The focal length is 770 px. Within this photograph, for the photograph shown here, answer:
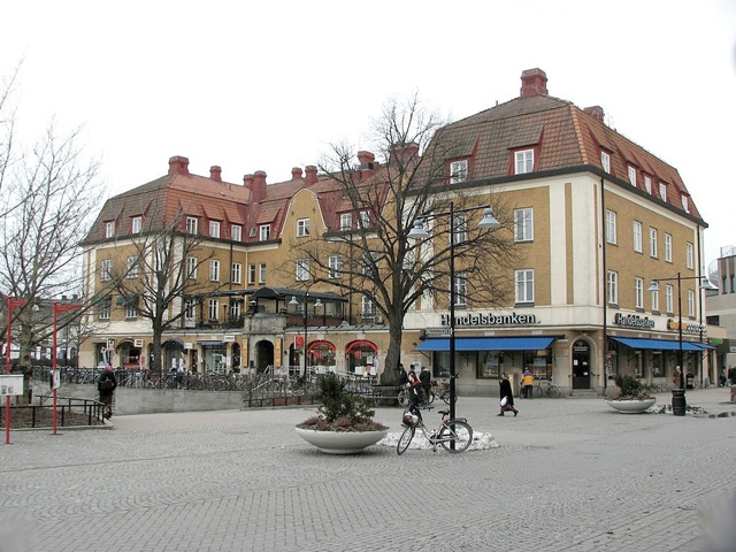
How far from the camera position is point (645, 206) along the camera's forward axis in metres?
49.4

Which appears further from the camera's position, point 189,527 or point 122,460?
point 122,460

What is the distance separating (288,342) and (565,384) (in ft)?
64.7

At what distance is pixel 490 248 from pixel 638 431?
16.4 meters

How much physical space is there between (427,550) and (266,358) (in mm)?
48040

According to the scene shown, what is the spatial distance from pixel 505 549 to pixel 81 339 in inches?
871

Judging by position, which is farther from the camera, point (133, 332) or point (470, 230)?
point (133, 332)

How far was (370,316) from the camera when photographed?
5334 centimetres

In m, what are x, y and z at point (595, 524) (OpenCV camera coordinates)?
(2.59, 2.84, 8.73)

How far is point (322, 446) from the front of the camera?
52.8 ft

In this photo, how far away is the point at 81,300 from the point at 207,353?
3355 cm

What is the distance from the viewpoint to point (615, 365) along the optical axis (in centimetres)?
4428

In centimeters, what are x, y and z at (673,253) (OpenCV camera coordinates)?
(2120, -156, 5325)

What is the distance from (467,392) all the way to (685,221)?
2337 centimetres

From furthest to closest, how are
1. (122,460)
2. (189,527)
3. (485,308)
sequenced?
(485,308) → (122,460) → (189,527)

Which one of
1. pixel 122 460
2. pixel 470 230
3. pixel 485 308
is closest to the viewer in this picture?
pixel 122 460

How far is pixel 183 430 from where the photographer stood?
22.2 metres

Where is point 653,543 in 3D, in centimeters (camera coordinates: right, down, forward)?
(285, 267, 764)

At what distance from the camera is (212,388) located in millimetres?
37219

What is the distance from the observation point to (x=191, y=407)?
37.1 meters

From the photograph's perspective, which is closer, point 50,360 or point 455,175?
point 455,175

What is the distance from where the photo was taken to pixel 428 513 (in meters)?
9.65

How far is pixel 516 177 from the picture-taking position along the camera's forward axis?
4428 centimetres
